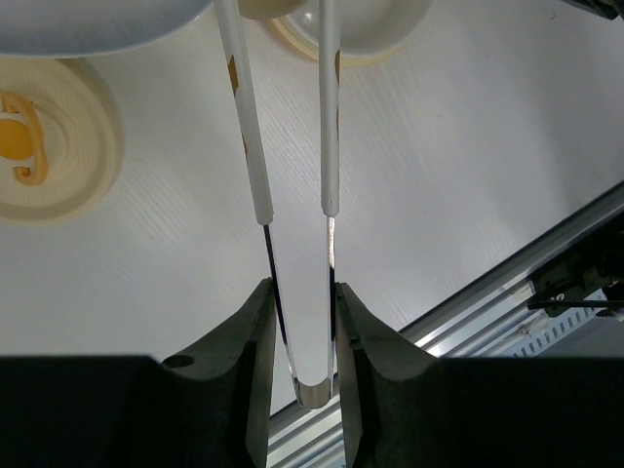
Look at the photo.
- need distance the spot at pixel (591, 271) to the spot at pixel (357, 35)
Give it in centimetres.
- 36.0 cm
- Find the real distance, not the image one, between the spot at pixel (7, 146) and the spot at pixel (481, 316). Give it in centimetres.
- 43.7 cm
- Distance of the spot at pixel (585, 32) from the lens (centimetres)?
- 31.1 cm
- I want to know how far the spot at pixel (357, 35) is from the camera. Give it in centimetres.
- 23.2 cm
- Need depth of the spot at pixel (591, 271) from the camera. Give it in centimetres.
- 40.5 cm
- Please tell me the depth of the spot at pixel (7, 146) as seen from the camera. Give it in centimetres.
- 23.2 cm
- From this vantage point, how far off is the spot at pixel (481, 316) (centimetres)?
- 41.3 cm
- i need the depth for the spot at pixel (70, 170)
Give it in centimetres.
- 25.0 cm
